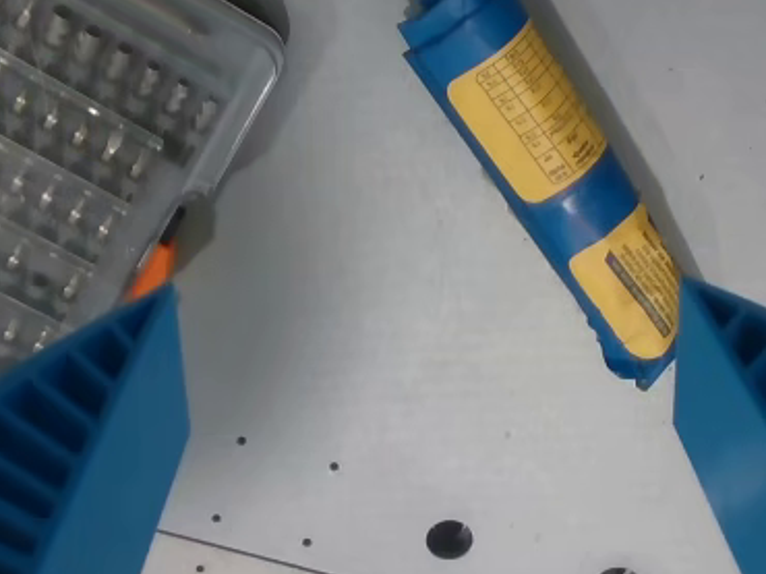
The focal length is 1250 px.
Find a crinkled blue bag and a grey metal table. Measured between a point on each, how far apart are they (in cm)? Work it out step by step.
Crinkled blue bag: pixel (545, 141), depth ≈ 38.7 cm
Grey metal table: pixel (390, 411), depth ≈ 46.1 cm
Gap across the image ≈ 10.4 cm
Depth gap = 46.1 - 38.7 = 7.4 cm
Straight-line distance = sqrt(gap across the image^2 + depth gap^2) = sqrt(10.4^2 + 7.4^2) = 12.8 cm
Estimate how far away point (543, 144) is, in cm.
38.8
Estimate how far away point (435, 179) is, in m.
0.424
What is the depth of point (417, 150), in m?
0.420
